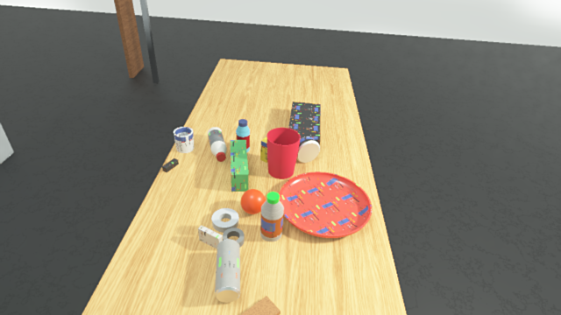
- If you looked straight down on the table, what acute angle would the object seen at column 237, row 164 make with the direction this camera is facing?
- roughly 10 degrees
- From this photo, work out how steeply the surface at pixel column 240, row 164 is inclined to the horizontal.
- roughly 0 degrees
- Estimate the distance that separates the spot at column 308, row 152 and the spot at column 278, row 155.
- roughly 0.146 m
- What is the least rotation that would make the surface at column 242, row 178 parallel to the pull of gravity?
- roughly 2 degrees
